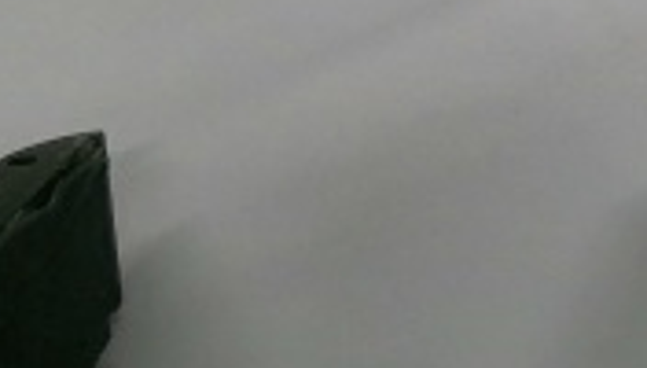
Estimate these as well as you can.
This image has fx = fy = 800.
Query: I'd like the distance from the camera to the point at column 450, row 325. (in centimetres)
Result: 10.3 centimetres.
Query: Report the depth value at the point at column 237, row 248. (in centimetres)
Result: 10.8 centimetres.
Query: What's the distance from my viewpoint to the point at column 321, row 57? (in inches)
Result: 4.7 inches.
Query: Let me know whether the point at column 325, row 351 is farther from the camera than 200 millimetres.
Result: No.
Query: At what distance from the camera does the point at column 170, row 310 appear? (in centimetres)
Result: 10.5 centimetres.
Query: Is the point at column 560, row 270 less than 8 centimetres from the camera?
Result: No.
